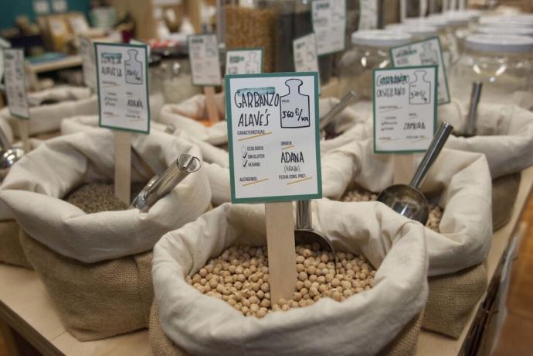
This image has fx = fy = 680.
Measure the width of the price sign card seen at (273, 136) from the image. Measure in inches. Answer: It's about 5.1in across.
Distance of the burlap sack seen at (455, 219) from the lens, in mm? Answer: Looks like 1103mm.
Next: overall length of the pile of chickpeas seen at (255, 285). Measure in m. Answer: close to 0.292m
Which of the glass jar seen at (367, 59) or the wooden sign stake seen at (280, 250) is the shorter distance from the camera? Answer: That would be the wooden sign stake.
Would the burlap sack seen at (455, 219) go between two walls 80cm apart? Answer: yes
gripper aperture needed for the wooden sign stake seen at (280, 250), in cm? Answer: Something like 4.1cm.
